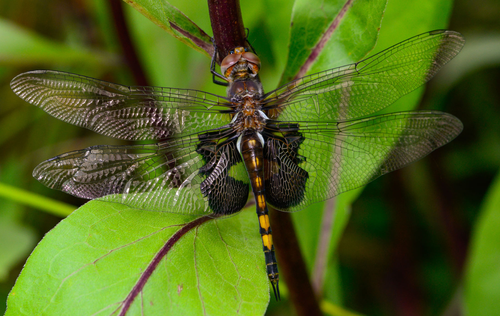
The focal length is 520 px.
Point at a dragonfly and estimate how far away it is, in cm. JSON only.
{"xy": [245, 135], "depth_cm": 11.9}
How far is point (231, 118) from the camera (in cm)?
12.1
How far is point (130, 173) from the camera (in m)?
0.11
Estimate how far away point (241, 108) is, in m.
0.12
